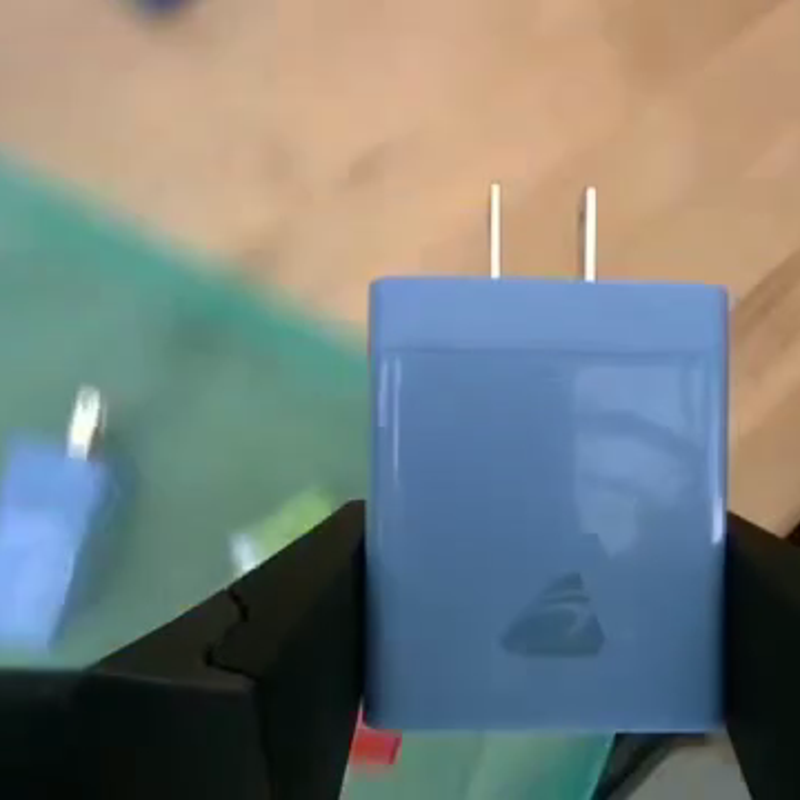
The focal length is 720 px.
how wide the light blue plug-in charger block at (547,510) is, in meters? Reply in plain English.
The light blue plug-in charger block at (547,510) has a width of 0.041 meters.

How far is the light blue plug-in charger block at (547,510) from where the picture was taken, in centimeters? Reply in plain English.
From the lens, the light blue plug-in charger block at (547,510) is about 8.3 centimeters away.

